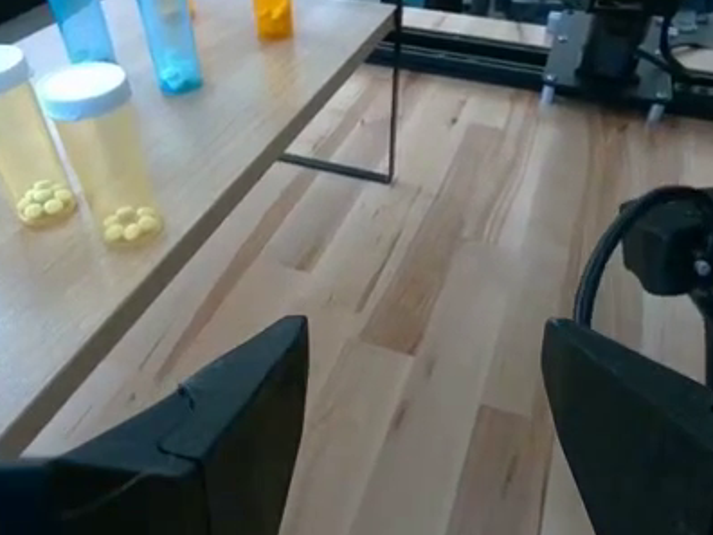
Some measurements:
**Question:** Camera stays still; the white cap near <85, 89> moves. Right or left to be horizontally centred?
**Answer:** Right.

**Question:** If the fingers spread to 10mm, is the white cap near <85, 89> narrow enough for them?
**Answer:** No.

